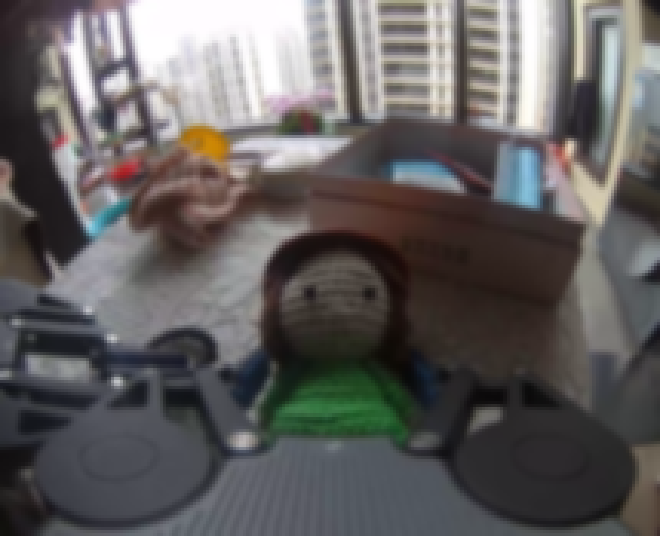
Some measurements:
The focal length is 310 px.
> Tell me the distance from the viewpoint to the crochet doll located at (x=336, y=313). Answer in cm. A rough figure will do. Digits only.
11
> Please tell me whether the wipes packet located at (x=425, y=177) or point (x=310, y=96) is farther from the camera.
point (x=310, y=96)
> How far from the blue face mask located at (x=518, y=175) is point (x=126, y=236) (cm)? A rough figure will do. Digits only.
46
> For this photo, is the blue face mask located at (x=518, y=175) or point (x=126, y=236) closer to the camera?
blue face mask located at (x=518, y=175)
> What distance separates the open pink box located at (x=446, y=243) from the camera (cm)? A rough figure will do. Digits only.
20
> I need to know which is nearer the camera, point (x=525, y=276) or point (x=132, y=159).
point (x=525, y=276)
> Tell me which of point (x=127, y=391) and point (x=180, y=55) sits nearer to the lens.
point (x=127, y=391)
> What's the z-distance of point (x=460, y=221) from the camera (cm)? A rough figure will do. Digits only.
18
